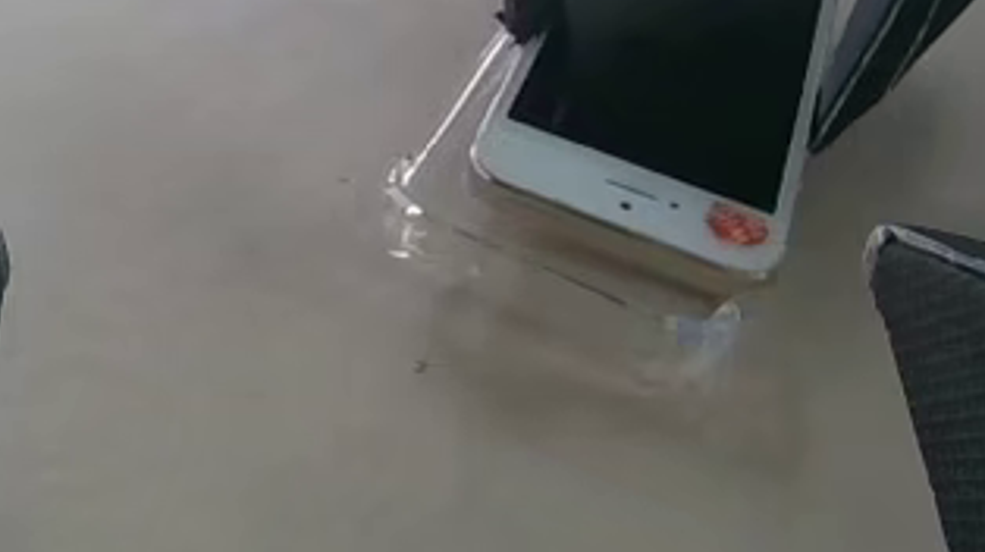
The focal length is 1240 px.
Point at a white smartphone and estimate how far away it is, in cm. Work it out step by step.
Position in the image: (657, 114)
Endpoints: (564, 17), (809, 112)
Apparent span = √((809 - 564)² + (112 - 17)²) = 263 px
Real span ≈ 5.0 cm
Distance = focal length × real span / apparent span = 1240 × 5.0 / 263 = 23.6 cm
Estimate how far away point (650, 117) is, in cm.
22.8
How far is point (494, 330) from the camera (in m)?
0.201
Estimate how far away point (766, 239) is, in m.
0.208
